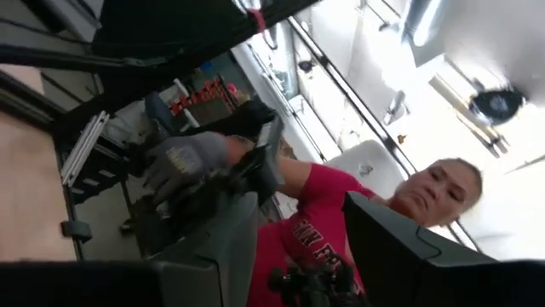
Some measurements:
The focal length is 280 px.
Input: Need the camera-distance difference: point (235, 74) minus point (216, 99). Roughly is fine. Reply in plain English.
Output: The depth of point (235, 74) exceeds that of point (216, 99) by 1.7 meters.
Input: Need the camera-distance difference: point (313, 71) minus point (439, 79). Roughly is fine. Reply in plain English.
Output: The depth of point (313, 71) exceeds that of point (439, 79) by 2.0 meters.
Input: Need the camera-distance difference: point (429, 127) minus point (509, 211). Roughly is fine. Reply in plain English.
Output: The depth of point (429, 127) exceeds that of point (509, 211) by 0.5 meters.
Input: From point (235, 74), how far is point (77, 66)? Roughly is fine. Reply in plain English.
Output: The real-world distance between point (235, 74) and point (77, 66) is approximately 4.5 meters.
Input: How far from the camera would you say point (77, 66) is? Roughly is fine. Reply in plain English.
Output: The depth at point (77, 66) is 0.5 meters.
